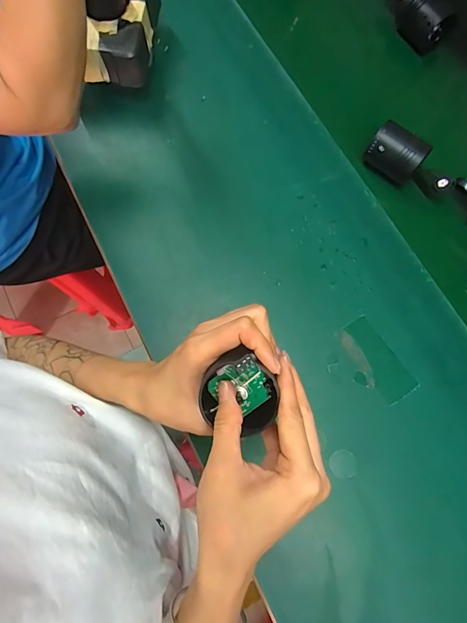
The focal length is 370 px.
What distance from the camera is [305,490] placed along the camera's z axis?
212 millimetres

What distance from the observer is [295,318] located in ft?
1.454

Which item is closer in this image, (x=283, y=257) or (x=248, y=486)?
(x=248, y=486)

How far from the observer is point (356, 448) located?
0.403m

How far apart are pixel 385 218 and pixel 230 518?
409mm

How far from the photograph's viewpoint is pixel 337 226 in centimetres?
47.3

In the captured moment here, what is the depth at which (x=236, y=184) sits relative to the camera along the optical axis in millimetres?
499

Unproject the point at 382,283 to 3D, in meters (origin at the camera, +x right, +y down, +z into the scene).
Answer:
(0.182, -0.035, 0.450)

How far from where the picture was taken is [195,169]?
508mm

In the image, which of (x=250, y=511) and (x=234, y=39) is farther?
(x=234, y=39)

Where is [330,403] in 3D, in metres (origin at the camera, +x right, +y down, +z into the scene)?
(0.110, 0.104, 0.416)

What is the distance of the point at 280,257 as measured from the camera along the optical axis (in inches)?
18.27

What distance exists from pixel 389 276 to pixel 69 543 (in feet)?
1.353

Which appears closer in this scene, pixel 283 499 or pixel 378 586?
pixel 283 499

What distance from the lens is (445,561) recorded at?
0.368 metres

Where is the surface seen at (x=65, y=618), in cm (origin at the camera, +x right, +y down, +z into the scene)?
(-9.2, 16.7, 20.2)

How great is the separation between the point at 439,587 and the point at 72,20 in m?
0.644

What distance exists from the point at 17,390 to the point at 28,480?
6.9cm

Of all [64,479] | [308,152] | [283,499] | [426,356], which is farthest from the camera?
[308,152]

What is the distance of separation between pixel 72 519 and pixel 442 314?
16.79 inches

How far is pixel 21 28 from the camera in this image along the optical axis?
328mm

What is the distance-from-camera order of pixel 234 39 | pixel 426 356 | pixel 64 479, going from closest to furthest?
pixel 64 479
pixel 426 356
pixel 234 39

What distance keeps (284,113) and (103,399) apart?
17.56 inches
